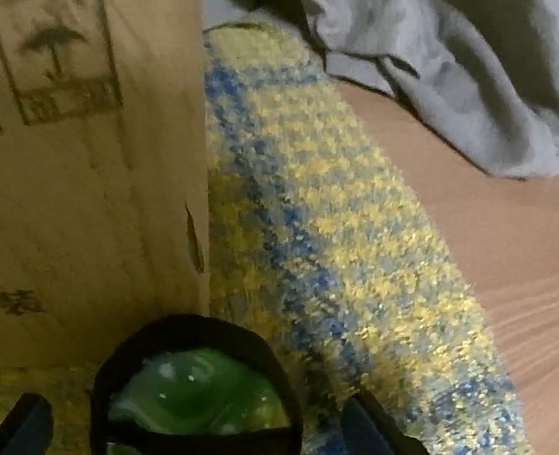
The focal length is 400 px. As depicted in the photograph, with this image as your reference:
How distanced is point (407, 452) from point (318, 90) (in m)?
0.260

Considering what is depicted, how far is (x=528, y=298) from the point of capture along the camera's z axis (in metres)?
0.194

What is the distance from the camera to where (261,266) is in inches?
6.84

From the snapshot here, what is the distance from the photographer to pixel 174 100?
2.44 inches

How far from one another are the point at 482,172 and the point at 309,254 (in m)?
0.169

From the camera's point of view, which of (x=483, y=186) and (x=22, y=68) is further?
(x=483, y=186)

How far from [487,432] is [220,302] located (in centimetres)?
12.8

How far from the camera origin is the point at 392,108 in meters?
0.299

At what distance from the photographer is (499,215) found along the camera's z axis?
0.236m

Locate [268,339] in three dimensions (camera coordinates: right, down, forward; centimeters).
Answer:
(-0.4, 4.3, 15.0)

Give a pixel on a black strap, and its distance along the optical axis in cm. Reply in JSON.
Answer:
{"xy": [197, 446], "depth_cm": 7.6}

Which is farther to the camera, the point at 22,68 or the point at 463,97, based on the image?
the point at 463,97

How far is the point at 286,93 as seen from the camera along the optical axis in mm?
279

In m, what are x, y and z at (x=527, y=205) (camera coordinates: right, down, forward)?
(0.184, -0.023, 0.251)

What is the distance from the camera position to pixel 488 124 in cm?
26.6

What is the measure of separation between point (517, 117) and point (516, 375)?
0.181 m

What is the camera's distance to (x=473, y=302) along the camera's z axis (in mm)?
176

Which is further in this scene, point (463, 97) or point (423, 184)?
point (463, 97)
